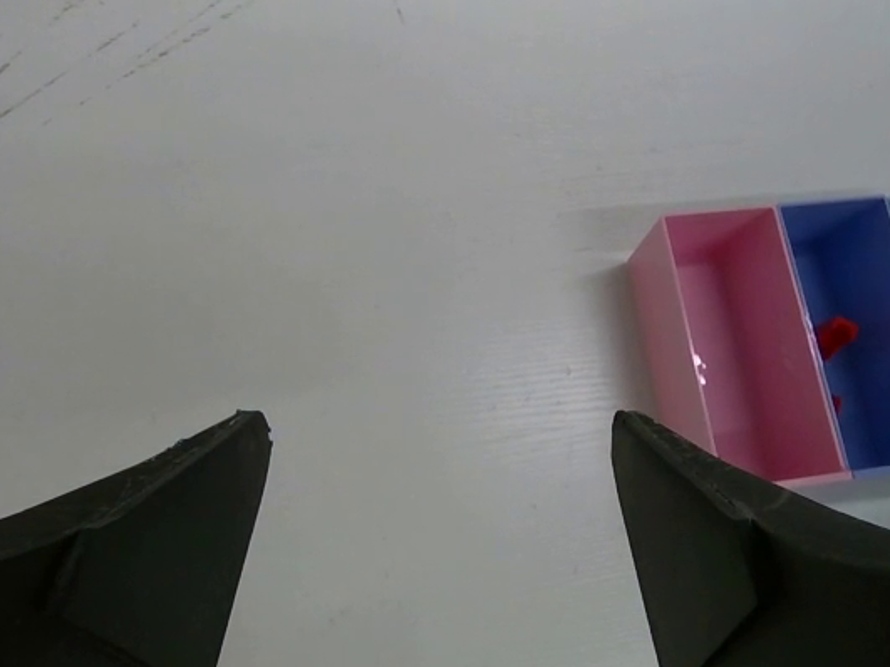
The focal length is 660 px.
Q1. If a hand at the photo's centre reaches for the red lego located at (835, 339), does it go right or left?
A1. right

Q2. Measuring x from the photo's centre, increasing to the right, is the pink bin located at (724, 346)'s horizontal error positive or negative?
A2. positive

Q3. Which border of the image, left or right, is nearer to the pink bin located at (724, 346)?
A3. right

